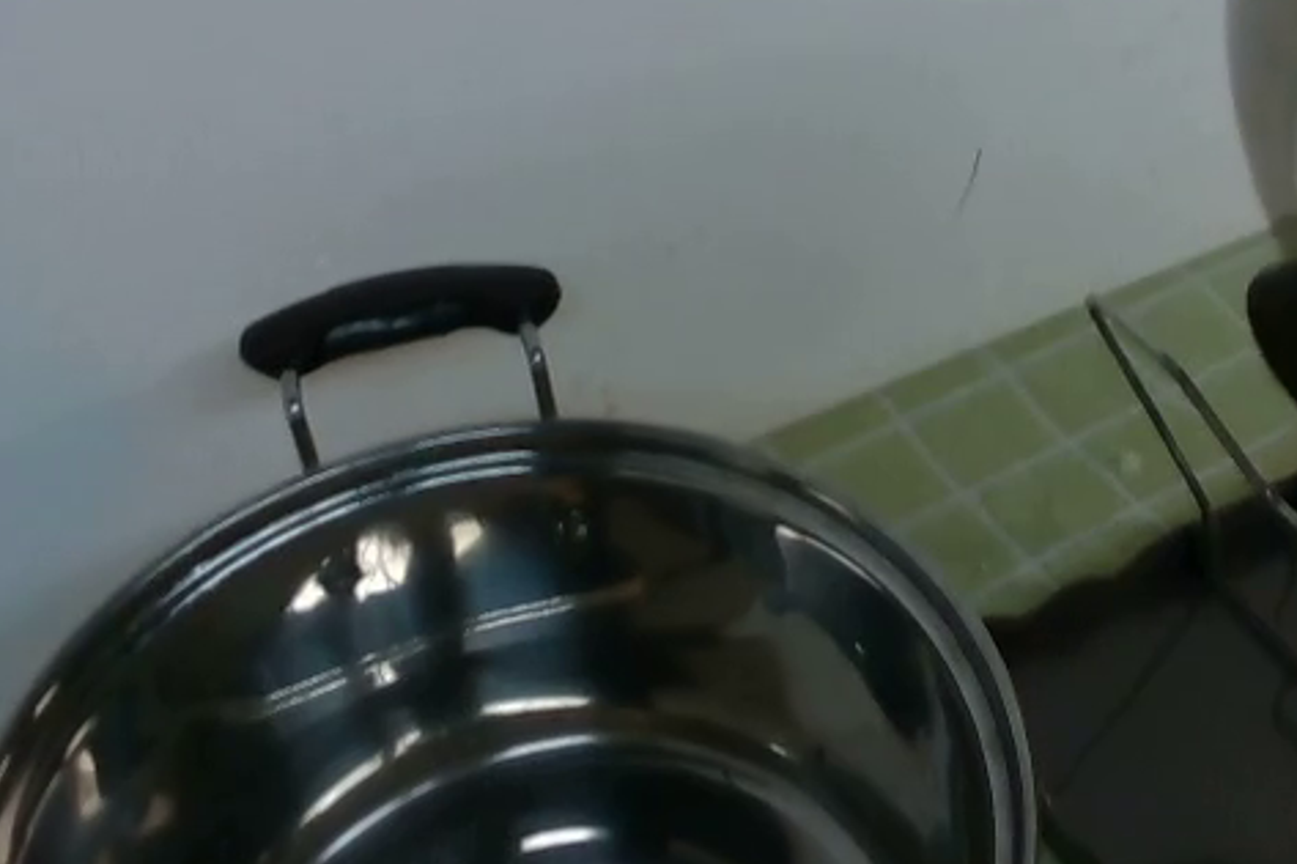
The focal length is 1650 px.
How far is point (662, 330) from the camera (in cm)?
55.3
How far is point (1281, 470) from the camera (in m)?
0.62
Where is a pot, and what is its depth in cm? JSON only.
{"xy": [549, 711], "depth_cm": 50.6}
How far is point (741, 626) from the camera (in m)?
0.48
